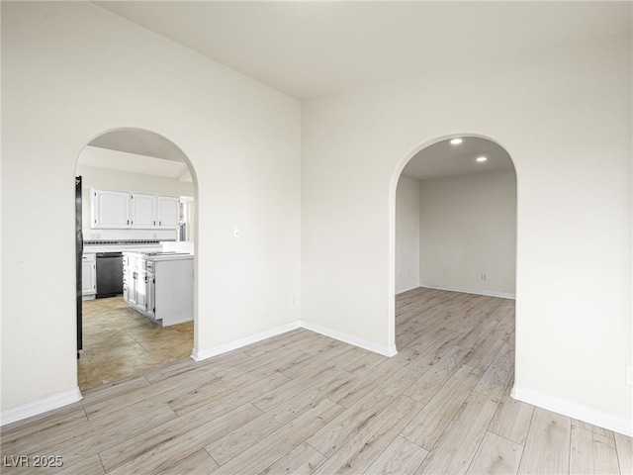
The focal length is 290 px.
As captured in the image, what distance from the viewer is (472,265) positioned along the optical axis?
247 inches

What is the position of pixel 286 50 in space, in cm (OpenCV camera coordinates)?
(-27, -165, 259)

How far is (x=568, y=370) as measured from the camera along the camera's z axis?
211 cm

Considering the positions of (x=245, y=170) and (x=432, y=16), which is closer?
(x=432, y=16)

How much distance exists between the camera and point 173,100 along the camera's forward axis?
2.61 m

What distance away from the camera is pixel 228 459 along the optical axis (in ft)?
5.33

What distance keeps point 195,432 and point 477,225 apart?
619 cm

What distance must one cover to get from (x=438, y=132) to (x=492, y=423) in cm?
233

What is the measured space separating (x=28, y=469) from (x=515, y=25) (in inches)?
158

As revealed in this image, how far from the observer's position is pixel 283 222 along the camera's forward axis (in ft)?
11.8

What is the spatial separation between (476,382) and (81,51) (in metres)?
3.99

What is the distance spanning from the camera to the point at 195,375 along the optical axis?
100 inches

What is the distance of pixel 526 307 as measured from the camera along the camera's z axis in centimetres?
228

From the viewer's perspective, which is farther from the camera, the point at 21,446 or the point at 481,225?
the point at 481,225

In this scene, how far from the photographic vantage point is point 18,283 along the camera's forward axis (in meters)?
1.90

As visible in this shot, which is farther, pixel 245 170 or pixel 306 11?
pixel 245 170

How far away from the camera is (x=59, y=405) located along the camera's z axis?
2043mm

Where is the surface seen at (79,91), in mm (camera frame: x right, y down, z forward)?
(-1703, -1049, 2107)

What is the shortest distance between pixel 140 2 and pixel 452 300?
19.4ft

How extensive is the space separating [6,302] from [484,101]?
12.4 ft

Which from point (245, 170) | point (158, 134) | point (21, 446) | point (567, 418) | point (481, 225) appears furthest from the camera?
point (481, 225)

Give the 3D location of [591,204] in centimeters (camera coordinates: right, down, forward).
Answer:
(190, -23, 202)

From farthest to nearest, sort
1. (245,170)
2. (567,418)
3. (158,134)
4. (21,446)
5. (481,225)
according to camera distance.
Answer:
(481,225)
(245,170)
(158,134)
(567,418)
(21,446)
